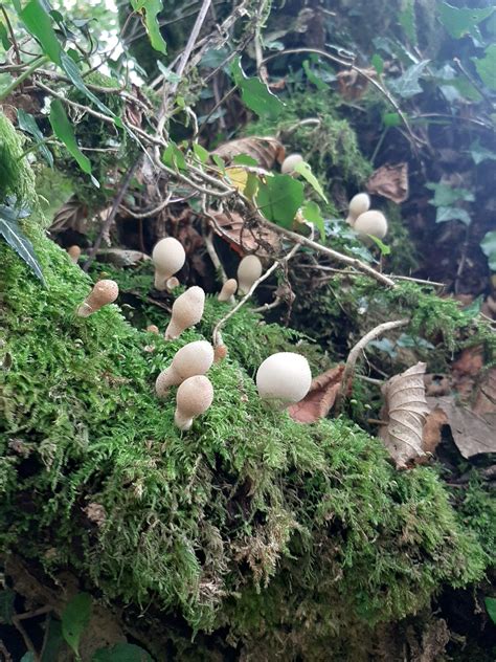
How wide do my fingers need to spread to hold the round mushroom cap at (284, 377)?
About 1.0 inches.
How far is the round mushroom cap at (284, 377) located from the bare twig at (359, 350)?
About 3.4 inches.
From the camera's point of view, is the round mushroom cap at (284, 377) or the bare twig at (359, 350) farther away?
The bare twig.
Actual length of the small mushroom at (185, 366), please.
About 1.3 inches.
